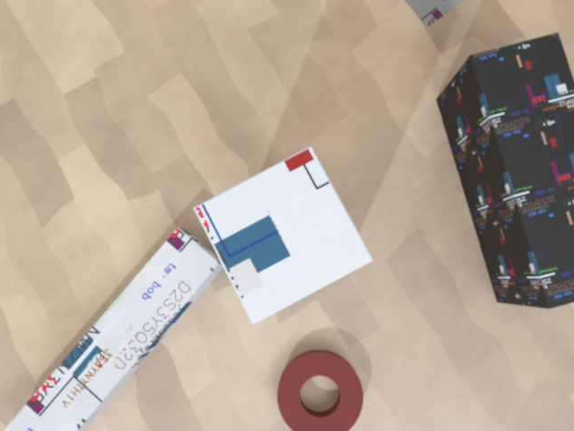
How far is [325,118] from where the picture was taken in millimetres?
488

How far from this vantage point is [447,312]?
0.467m

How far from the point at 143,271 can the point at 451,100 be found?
283mm

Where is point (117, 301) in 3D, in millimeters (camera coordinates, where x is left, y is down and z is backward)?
(134, 67, -436)

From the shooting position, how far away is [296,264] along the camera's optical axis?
28.3 centimetres

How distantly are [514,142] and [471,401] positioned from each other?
217 millimetres

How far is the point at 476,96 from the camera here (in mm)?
397

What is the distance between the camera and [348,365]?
445 millimetres

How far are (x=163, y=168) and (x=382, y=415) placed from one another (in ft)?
0.916

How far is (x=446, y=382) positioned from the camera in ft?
1.511

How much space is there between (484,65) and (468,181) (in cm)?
10.5

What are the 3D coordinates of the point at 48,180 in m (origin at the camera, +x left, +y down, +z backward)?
(0.209, -0.030, -0.486)

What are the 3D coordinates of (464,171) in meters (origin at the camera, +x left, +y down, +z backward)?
(-0.147, -0.036, -0.463)

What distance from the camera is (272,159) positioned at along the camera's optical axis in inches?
19.07

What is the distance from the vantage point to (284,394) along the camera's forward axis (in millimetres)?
443

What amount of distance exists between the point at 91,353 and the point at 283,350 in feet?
0.503

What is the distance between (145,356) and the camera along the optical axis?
45.6cm

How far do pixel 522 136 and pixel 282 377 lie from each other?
25.5 cm
